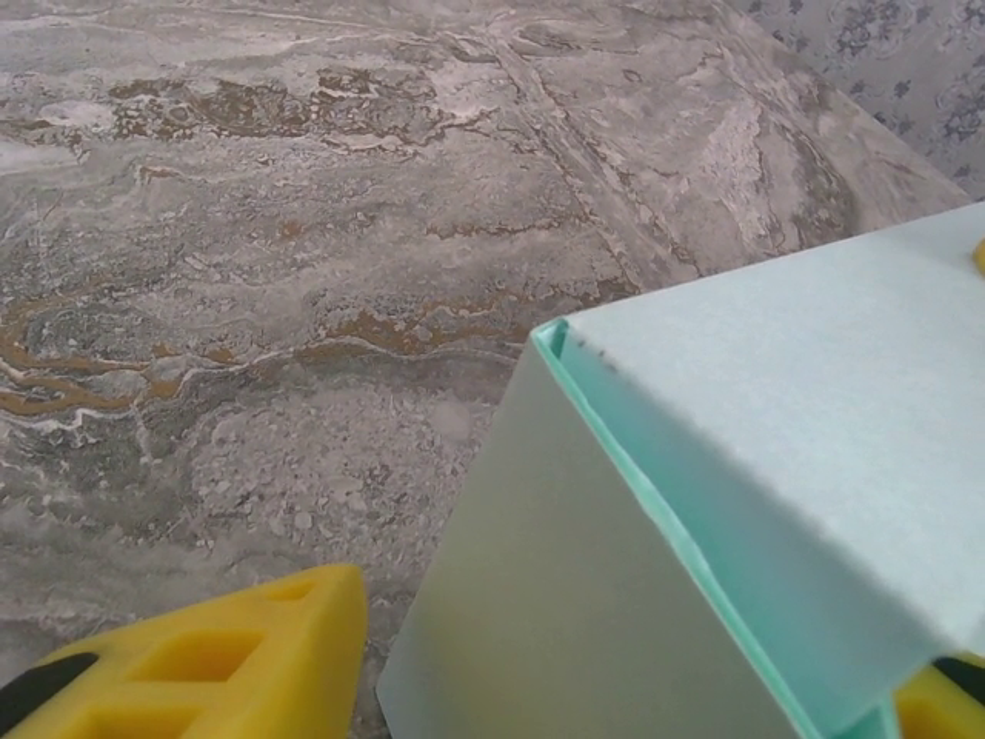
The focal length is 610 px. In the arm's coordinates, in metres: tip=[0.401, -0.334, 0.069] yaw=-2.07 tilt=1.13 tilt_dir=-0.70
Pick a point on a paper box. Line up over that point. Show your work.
Paper box: at (808, 376)
Spot straight below the gripper: (508, 597)
Gap right in the image: about 0.010 m
Gap up in the image: about 0.008 m
Image right, in the arm's axes = (cos(yaw), sin(yaw)) = (cos(-2.07), sin(-2.07)) = (-0.479, -0.878)
Image up, in the arm's axes = (-sin(yaw), cos(yaw)) = (0.878, -0.479)
Move = gap right * image right + gap up * image up = 0.010 * (-0.479, -0.878) + 0.008 * (0.878, -0.479) = (0.002, -0.013) m
New position = tip + move = (0.401, -0.334) + (0.002, -0.013) = (0.403, -0.347) m
Distance to move = sqrt(0.002^2 + (-0.013)^2) = 0.013 m
Lined up already (within 0.02 m)? 0.013 < 0.02, so yes
